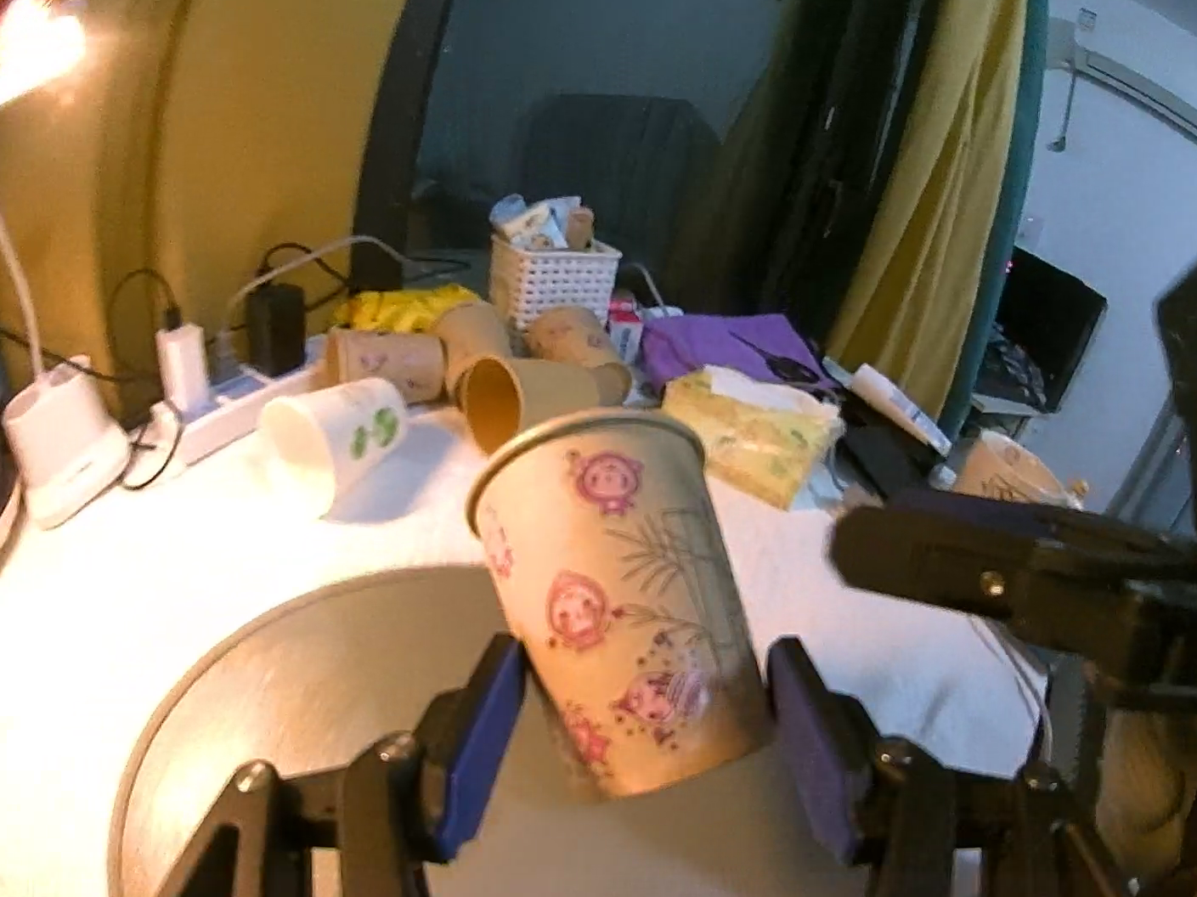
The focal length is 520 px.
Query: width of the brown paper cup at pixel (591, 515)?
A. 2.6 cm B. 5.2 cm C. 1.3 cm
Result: B. 5.2 cm
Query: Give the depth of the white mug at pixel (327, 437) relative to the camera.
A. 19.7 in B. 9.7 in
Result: B. 9.7 in
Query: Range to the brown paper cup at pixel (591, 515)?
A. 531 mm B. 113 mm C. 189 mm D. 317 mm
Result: B. 113 mm
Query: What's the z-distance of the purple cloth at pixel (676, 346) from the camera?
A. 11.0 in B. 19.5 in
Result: B. 19.5 in
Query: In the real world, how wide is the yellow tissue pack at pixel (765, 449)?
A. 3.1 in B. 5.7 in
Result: A. 3.1 in
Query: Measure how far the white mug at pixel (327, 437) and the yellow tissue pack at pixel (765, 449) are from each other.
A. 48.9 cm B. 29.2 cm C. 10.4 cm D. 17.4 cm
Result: B. 29.2 cm
